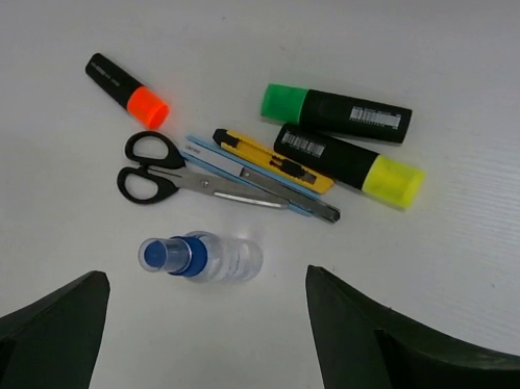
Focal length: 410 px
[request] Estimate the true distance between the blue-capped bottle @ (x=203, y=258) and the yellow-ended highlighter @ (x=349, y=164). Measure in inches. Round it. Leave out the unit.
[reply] 5
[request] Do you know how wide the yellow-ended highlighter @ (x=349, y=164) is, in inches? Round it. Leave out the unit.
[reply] 1
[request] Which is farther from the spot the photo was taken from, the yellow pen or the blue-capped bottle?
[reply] yellow pen
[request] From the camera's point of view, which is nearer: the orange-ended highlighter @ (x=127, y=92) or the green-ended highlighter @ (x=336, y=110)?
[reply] green-ended highlighter
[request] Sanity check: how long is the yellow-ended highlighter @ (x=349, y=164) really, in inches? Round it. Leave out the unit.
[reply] 4
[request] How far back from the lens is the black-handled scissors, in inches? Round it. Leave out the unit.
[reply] 13
